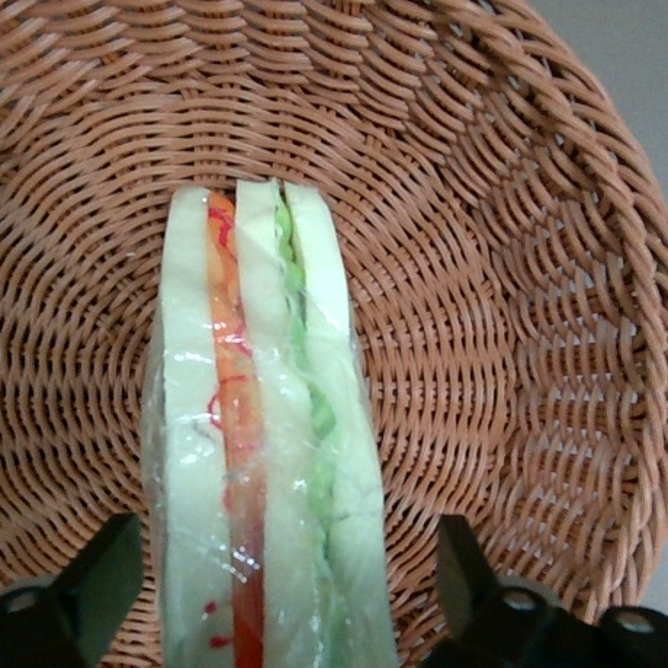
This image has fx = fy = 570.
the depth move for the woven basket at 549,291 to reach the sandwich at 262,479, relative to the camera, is closer
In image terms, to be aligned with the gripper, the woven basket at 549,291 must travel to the left.
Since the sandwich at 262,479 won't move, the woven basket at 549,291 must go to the left in the image to meet it.
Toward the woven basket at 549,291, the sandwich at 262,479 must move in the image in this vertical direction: up.
